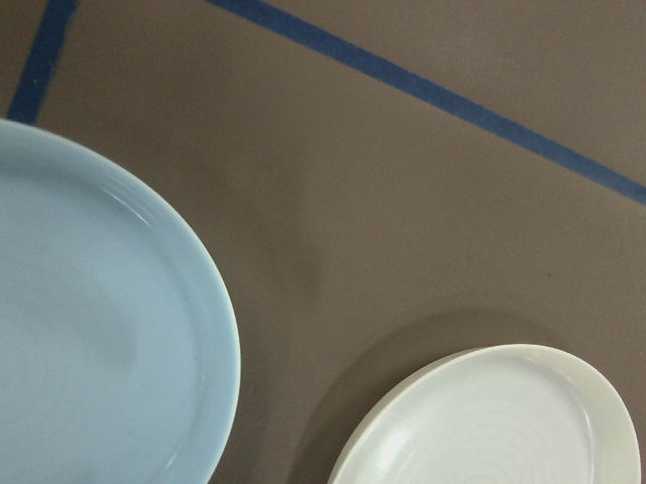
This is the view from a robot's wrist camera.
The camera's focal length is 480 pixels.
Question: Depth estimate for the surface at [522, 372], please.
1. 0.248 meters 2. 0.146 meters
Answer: 1. 0.248 meters

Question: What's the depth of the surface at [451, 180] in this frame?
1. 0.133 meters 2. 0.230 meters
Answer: 2. 0.230 meters

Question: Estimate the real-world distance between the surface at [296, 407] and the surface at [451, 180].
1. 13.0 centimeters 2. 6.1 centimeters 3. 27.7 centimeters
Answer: 1. 13.0 centimeters

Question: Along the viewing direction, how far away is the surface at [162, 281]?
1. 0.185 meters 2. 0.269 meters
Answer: 1. 0.185 meters

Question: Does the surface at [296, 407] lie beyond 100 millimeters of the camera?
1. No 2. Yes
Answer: 2. Yes

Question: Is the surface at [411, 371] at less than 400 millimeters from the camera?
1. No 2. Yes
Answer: 2. Yes

